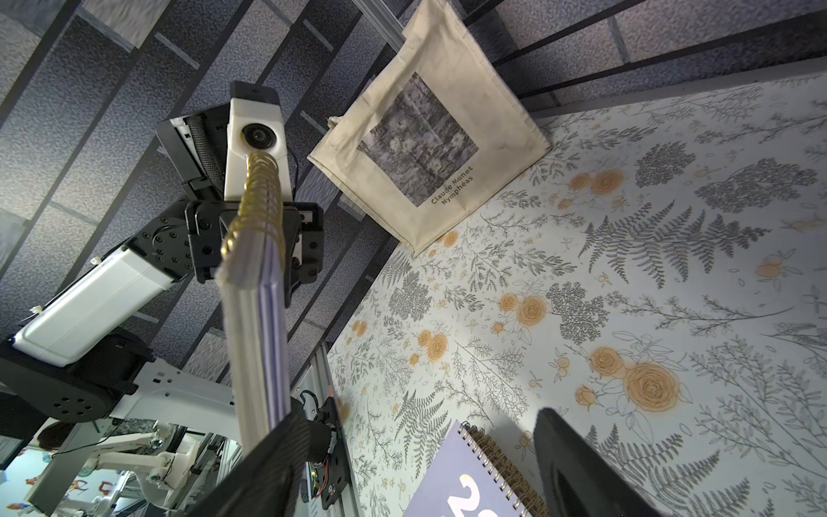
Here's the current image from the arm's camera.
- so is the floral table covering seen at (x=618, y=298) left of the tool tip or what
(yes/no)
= No
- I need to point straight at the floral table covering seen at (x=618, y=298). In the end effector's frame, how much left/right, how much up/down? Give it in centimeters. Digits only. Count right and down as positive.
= (21.7, 8.8)
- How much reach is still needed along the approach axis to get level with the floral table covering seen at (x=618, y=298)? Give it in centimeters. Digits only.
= 20.5
